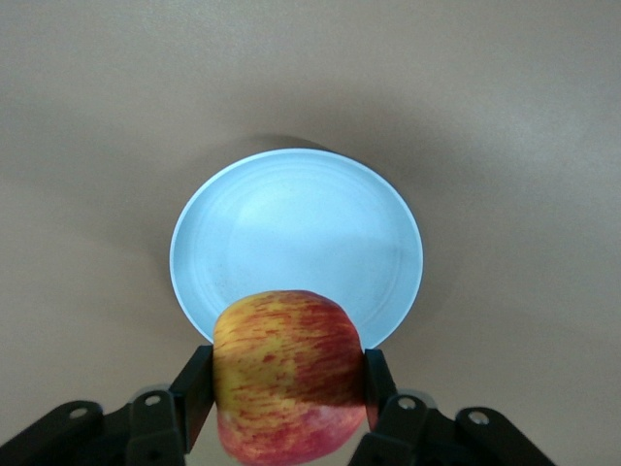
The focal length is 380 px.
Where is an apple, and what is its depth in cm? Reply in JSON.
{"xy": [288, 373], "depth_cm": 13.1}
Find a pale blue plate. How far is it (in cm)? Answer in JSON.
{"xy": [296, 233], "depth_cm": 30.8}
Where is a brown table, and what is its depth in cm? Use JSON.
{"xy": [97, 116], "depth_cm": 26.9}
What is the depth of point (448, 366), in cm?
37.6
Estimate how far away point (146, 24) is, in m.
0.247
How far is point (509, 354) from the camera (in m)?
0.373
